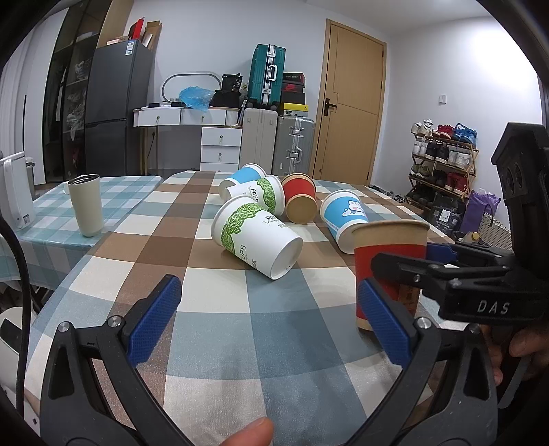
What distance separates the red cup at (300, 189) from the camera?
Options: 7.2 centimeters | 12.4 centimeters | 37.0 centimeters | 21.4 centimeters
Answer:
37.0 centimeters
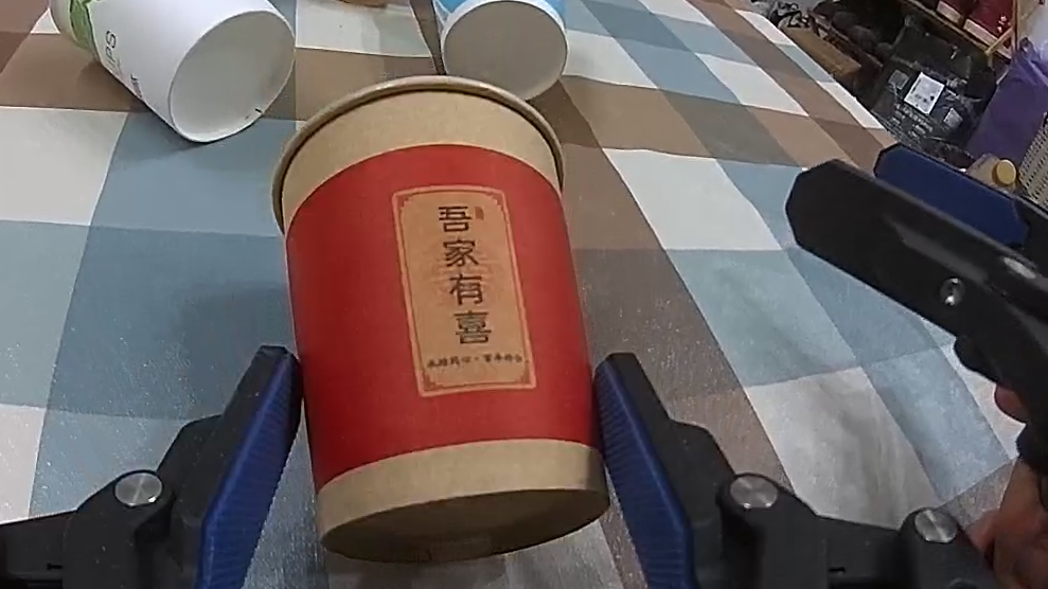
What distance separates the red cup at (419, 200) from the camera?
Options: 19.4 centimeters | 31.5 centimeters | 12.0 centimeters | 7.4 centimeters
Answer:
12.0 centimeters
